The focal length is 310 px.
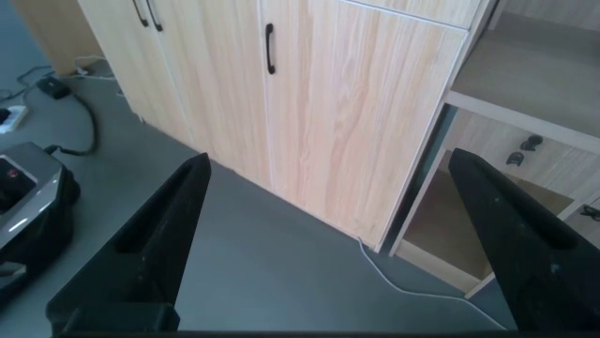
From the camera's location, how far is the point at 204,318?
3.142 feet

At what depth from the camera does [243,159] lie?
3.689 ft

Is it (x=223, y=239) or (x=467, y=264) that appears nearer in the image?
(x=467, y=264)

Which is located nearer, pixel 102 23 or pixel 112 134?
pixel 102 23

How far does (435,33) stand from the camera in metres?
0.534

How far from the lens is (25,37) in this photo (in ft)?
5.957

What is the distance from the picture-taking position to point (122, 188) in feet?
3.995

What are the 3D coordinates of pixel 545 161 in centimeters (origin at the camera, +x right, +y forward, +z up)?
(46.5, 59.0, 2.4)

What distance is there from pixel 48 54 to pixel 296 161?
57.53 inches

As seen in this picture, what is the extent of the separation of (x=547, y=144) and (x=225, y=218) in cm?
97.1

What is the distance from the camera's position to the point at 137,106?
1313 millimetres

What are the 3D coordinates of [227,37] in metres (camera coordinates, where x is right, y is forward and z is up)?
(-0.188, 0.786, 0.349)

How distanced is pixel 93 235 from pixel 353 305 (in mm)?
939

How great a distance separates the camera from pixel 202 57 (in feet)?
2.904

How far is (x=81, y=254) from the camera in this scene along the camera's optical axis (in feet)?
3.458

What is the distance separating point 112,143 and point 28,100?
1.919 feet

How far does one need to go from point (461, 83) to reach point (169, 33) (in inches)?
31.17

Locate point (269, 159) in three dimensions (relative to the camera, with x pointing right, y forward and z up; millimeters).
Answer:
(-105, 1033, 51)

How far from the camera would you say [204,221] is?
3.784 ft

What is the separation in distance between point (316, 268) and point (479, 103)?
71.9cm

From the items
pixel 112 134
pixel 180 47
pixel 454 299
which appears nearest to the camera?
pixel 180 47

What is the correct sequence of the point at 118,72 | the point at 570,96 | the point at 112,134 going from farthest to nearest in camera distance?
1. the point at 112,134
2. the point at 118,72
3. the point at 570,96

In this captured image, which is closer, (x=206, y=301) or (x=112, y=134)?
(x=206, y=301)
